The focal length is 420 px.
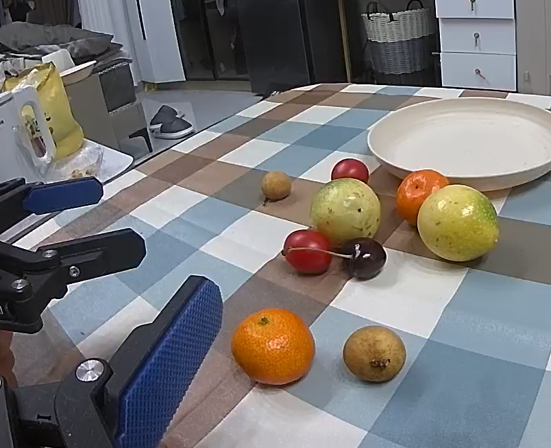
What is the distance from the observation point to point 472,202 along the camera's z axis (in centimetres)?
22.6

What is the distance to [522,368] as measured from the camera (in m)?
0.173

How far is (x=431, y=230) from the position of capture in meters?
0.238

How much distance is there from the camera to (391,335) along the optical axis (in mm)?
191

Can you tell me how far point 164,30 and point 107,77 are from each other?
149.0cm

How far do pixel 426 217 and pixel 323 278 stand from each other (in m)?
0.078

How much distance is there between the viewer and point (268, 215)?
1.177 ft

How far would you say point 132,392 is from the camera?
0.077 metres

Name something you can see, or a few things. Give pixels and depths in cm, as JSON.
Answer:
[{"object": "dark cherry", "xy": [365, 258], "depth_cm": 25.3}, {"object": "green-yellow fruit", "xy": [345, 210], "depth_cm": 26.6}, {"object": "yellow fruit", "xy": [458, 224], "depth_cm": 22.6}, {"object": "empty cream plate", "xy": [469, 147], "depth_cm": 37.5}, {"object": "tangerine", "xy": [273, 346], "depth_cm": 19.5}, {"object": "longan", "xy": [276, 186], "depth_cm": 36.8}]

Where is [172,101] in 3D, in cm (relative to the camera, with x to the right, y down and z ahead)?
(-78.5, -84.5, 292.9)

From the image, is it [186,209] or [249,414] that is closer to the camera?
[249,414]

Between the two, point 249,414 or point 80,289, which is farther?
point 80,289

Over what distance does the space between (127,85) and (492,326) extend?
1989mm

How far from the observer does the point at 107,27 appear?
315.6 centimetres

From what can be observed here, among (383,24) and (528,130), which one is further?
(383,24)

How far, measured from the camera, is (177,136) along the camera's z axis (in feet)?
6.829

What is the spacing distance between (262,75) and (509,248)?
233.5cm

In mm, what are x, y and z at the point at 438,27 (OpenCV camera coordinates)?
(731, -918, 1704)
